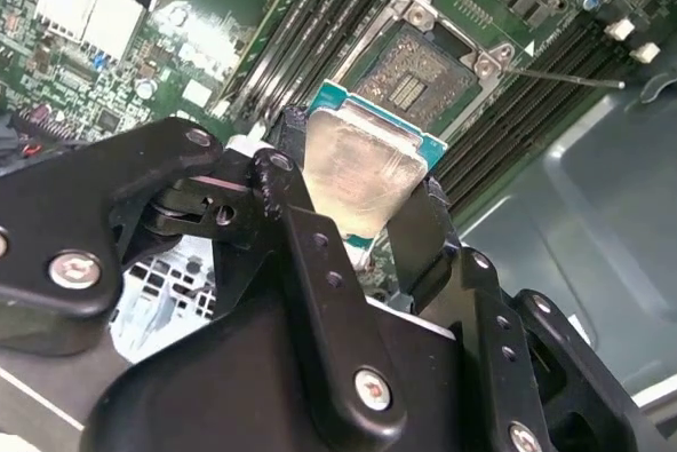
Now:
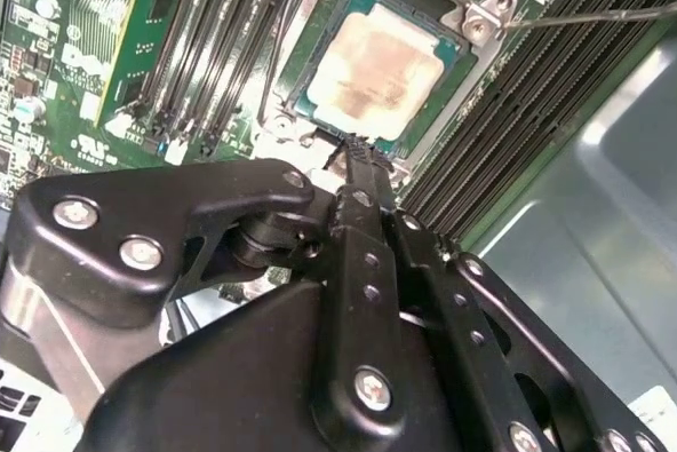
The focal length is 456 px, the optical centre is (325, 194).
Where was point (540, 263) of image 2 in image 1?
[509, 240]
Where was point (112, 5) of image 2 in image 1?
[226, 20]
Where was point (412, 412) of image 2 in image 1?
on the gripper
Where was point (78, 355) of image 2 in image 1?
on the gripper
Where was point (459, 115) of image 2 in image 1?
[463, 127]
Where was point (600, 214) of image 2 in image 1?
[554, 208]
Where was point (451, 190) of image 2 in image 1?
[450, 181]
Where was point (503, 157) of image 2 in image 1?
[491, 161]
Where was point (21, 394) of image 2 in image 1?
hidden
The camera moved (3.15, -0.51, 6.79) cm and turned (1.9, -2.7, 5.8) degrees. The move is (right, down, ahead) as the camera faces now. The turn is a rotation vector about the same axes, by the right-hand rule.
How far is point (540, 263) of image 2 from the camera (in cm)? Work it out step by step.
In image 1: (509, 240)
Lens distortion: small
Corrected for the turn = (509, 240) rotated by (-1.9, 2.7, -5.8) degrees = (540, 236)
Disparity in y = 236 − 263 = -27 px
Pixels from centre = 236 − 194 = 42 px
Depth = (focal length × move down − pixels from centre × move ahead) ÷ disparity = (456 × (-0.51) − 42 × 6.79) ÷ (-27) = (-232.56 − 285.18) ÷ (-27) = -517.74 ÷ (-27) = 19.2 cm
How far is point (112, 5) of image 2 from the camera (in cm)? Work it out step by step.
In image 1: (226, 20)
Lens distortion: small
Corrected for the turn = (226, 20) rotated by (-1.9, 2.7, -5.8) degrees = (233, 48)
Disparity in x = 233 − 112 = 121 px
Pixels from centre = 233 − 325 = -92 px
Depth = (focal length × move right − pixels from centre × move ahead) ÷ disparity = (456 × 3.15 − (-92) × 6.79) ÷ 121 = (1436.4 − (-624.68)) ÷ 121 = 2061.08 ÷ 121 = 17.0 cm
